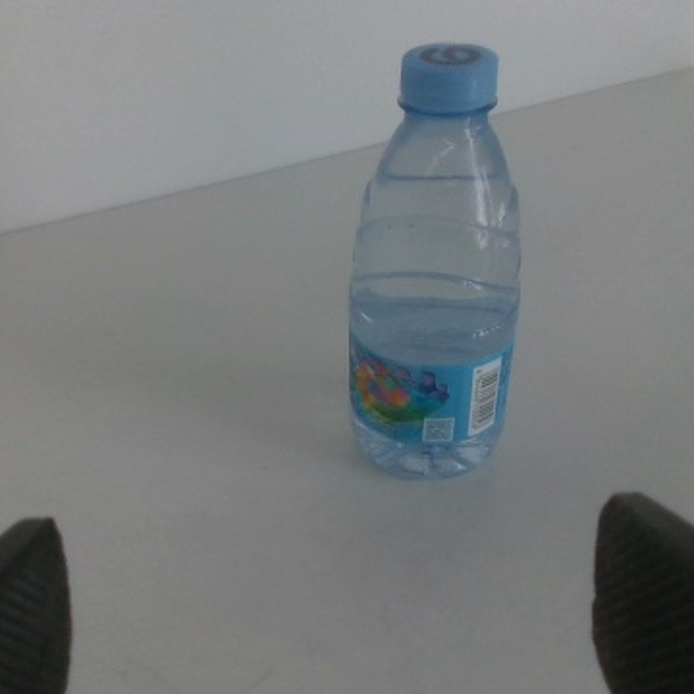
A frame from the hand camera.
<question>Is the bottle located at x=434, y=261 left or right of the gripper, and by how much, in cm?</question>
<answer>right 4.1</answer>
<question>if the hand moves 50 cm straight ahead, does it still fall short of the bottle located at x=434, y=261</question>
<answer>no</answer>
